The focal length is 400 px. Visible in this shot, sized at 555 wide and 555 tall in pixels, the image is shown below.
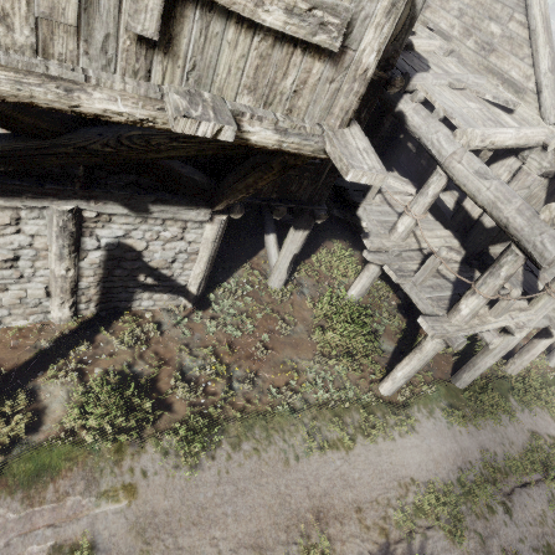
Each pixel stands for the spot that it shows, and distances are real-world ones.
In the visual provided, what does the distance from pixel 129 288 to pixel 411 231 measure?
6.15 m

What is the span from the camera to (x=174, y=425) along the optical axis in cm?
721

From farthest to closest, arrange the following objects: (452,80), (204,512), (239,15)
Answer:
1. (452,80)
2. (204,512)
3. (239,15)

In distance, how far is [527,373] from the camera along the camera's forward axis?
11635mm

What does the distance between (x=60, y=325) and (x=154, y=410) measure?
2.49m

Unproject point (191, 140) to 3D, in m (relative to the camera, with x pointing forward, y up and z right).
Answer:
(4.20, 1.39, -0.86)

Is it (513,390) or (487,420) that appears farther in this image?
(513,390)

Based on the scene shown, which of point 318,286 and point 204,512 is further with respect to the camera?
point 318,286

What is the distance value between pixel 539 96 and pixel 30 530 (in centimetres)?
1217

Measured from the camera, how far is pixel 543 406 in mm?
10599

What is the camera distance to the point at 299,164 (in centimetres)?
470

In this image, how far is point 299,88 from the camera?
3.65 metres

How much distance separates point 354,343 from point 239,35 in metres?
7.58

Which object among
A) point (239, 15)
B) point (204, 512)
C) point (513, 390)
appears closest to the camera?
point (239, 15)

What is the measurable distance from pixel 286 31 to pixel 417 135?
20.9ft

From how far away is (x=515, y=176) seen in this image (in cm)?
881

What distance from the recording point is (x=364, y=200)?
32.6 ft

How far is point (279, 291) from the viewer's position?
10.1 m

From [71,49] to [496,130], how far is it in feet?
25.4

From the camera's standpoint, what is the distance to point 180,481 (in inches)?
254

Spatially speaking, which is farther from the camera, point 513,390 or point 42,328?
point 513,390

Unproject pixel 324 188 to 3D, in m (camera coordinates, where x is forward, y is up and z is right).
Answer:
(8.09, 1.79, 0.98)

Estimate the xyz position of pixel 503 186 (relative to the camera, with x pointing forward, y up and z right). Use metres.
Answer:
(7.06, 1.63, 4.11)
